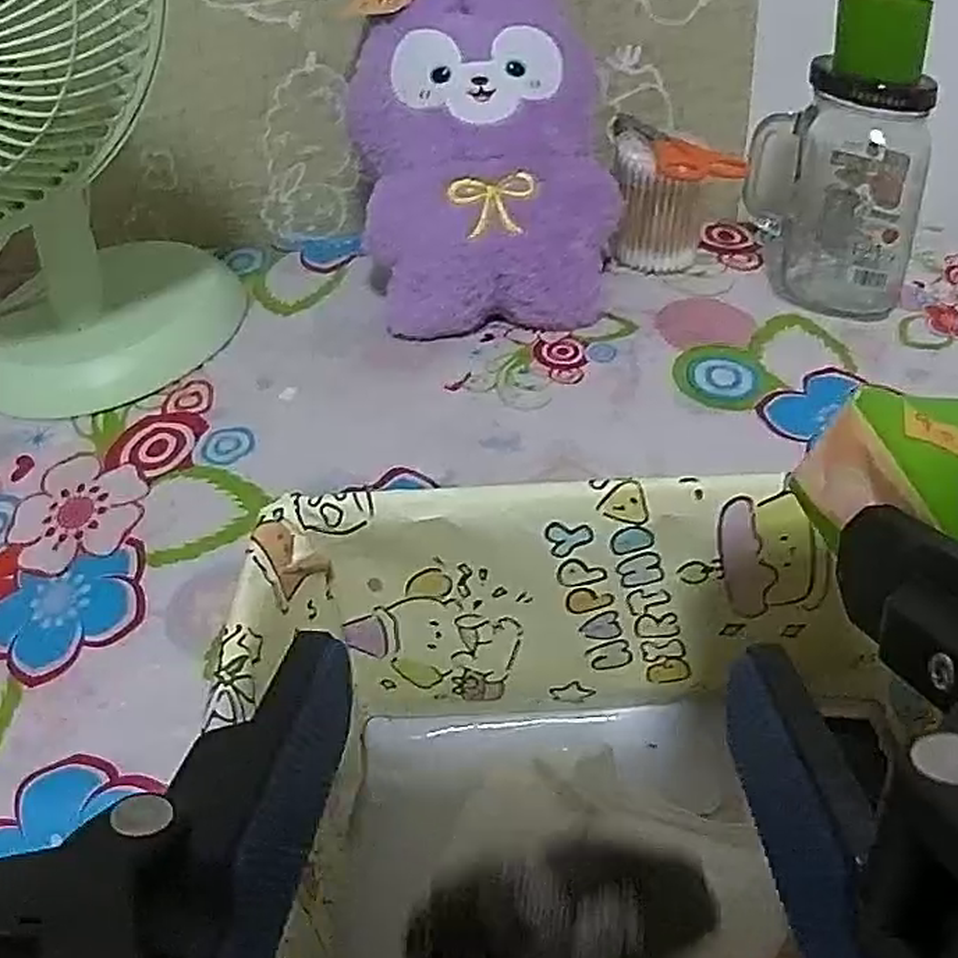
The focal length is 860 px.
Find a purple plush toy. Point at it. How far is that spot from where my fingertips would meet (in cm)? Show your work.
Where the fingertips would meet: at (530, 654), depth ≈ 13.1 cm
Purple plush toy: at (476, 149), depth ≈ 41.8 cm
Forward = object depth − fingertip depth = 41.8 − 13.1 = 28.7 cm
Right of the fingertips ≈ -2.8 cm
Down from the fingertips ≈ -17.7 cm
Straight-line distance = √(forward² + right² + down²) = √(28.7² + (-2.8)² + (-17.7)²) = 33.8 cm
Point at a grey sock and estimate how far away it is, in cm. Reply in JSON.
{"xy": [560, 922], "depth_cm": 19.3}
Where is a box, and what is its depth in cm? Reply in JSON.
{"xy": [469, 574], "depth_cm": 21.7}
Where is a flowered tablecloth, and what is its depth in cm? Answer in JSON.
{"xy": [38, 560], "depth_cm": 32.0}
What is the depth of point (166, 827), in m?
0.071
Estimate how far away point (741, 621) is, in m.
0.232
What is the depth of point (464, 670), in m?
0.236
